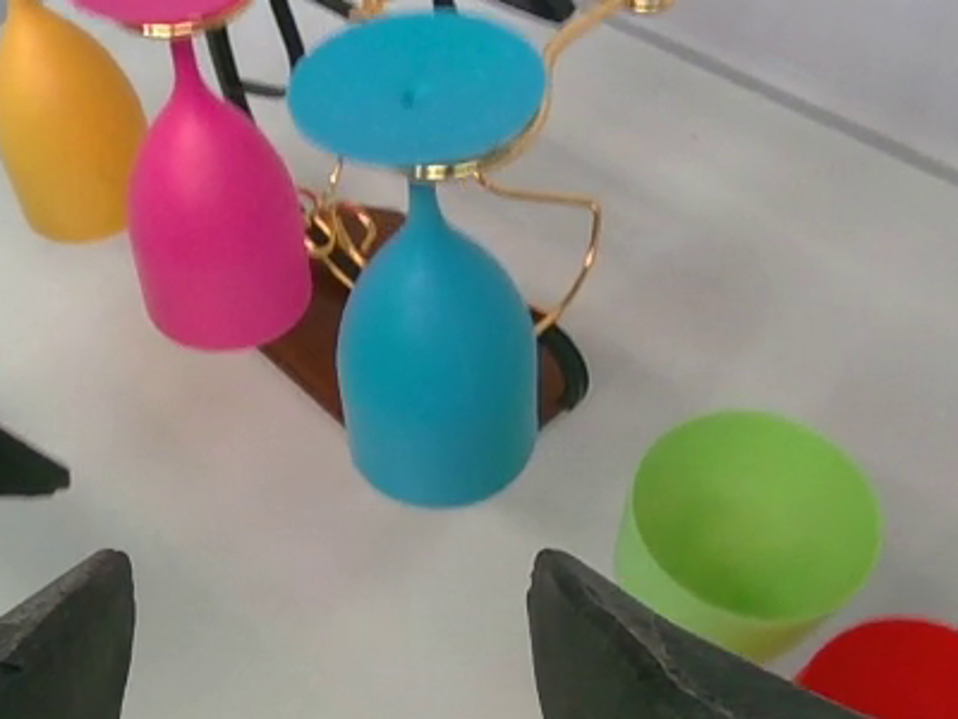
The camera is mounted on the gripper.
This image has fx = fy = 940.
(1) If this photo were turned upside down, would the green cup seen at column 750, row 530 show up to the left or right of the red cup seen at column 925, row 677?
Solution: right
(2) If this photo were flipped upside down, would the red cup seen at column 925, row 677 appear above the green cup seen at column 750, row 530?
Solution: yes
